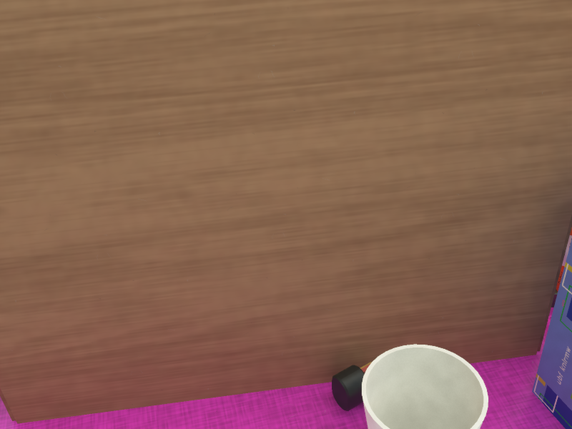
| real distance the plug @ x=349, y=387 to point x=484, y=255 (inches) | 6 |
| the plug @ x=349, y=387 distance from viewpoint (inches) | 22 |
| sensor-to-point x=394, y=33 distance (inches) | 16 |
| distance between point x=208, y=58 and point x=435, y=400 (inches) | 12 |
